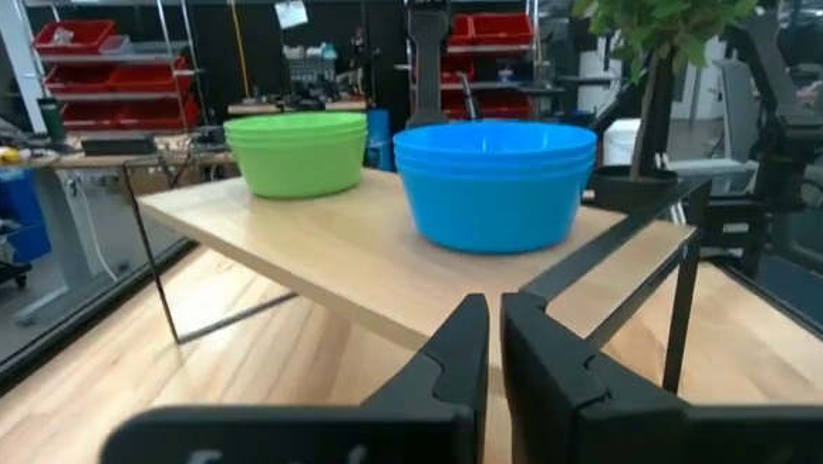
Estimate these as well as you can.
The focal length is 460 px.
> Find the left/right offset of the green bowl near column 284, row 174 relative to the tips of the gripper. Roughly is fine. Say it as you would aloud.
fourteen centimetres left
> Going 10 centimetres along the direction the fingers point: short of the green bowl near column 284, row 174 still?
yep
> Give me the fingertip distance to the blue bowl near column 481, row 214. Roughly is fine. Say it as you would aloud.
thirteen centimetres
